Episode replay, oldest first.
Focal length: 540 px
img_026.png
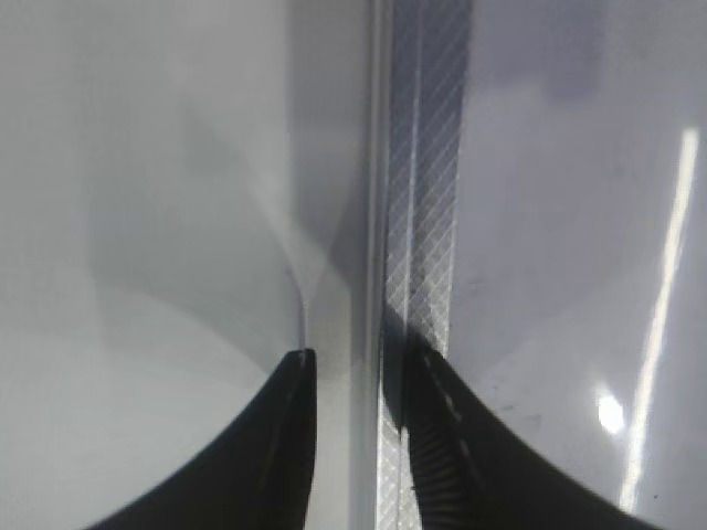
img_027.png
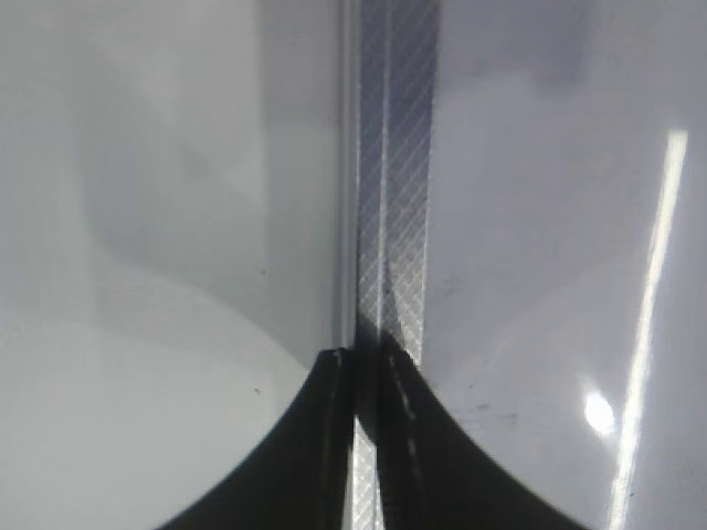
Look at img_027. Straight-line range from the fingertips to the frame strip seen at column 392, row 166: five centimetres.
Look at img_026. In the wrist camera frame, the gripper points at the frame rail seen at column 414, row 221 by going up.
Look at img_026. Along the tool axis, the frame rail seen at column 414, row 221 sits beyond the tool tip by one centimetre.
